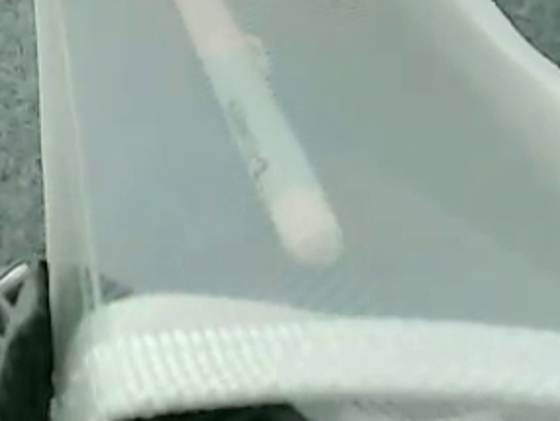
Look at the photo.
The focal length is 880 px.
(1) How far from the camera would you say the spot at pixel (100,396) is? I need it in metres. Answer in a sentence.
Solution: The spot at pixel (100,396) sits about 0.097 metres away.
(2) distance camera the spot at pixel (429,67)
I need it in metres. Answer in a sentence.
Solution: That's 0.280 metres.
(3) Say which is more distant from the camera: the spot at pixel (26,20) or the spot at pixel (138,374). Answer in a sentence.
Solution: That would be the spot at pixel (26,20).
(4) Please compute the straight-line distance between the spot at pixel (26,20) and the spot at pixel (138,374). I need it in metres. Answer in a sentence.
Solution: The distance is about 0.177 metres.
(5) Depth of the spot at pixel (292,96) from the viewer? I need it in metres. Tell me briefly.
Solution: Around 0.254 metres.
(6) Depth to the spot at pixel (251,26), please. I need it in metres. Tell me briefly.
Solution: Estimated at 0.262 metres.
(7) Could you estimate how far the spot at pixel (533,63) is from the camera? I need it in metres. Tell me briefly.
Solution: Estimated at 0.284 metres.
